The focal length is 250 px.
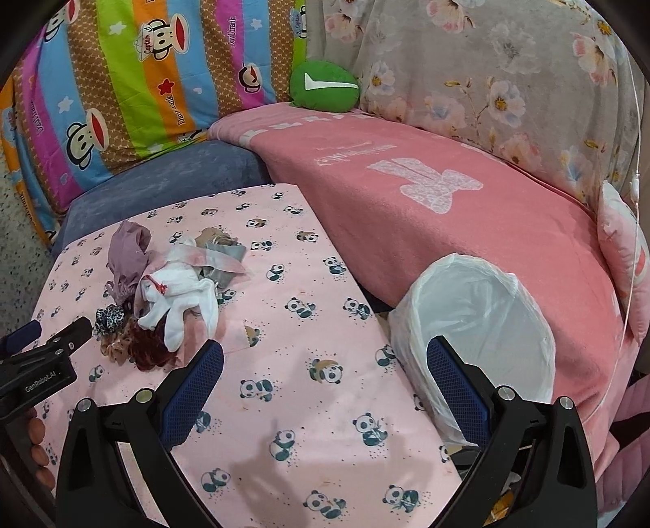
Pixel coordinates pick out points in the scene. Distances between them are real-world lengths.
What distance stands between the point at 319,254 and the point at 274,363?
0.184m

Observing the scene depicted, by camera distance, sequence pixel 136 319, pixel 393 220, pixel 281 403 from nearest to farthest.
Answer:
pixel 281 403, pixel 136 319, pixel 393 220

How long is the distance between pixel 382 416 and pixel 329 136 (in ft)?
2.421

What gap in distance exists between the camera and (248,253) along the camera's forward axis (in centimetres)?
37.6

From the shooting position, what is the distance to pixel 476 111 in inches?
26.72

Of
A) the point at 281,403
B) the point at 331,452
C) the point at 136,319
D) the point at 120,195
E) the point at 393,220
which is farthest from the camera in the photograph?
the point at 120,195

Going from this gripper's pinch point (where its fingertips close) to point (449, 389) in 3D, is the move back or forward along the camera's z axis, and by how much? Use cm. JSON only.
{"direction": "back", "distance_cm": 4.3}

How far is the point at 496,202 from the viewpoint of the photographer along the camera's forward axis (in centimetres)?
47.0

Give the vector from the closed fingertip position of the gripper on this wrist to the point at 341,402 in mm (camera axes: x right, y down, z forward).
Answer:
(13, 92, 100)

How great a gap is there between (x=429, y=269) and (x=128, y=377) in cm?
40.1

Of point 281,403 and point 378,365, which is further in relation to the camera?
point 378,365

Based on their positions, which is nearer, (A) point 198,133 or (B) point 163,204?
(B) point 163,204

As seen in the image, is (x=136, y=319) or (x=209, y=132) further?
(x=209, y=132)

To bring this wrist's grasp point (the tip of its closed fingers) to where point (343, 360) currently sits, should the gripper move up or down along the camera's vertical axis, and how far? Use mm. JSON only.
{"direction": "down", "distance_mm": 58}

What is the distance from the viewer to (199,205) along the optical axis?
18.77 inches

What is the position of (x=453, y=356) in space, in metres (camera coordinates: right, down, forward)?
(0.052, 0.034, 0.090)

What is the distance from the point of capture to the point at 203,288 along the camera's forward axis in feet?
0.889

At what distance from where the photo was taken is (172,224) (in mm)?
426

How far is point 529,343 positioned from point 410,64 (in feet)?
3.500

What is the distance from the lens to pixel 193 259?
0.940 ft

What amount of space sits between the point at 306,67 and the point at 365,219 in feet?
3.394

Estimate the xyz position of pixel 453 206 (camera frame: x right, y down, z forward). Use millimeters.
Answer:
(245, -130, 431)

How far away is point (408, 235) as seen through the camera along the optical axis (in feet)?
1.407

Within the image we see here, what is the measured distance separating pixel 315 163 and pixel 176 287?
426 millimetres

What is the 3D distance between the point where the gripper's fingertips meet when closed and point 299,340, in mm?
157

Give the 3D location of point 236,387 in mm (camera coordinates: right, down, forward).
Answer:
(-94, 119, 232)

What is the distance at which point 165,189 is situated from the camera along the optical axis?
23.08 inches
